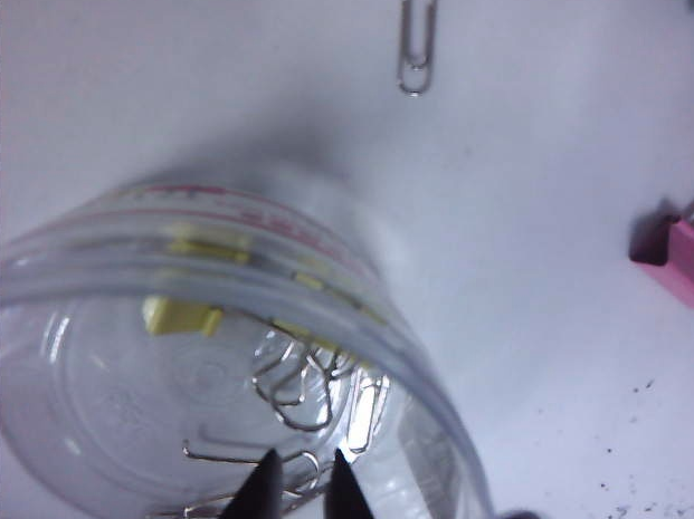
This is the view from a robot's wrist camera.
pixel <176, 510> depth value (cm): 13.9
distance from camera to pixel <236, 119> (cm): 11.5
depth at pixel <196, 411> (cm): 13.2
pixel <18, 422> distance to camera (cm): 12.7
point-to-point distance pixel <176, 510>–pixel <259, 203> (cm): 8.8
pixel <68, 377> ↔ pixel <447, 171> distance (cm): 10.5
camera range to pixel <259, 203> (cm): 12.0
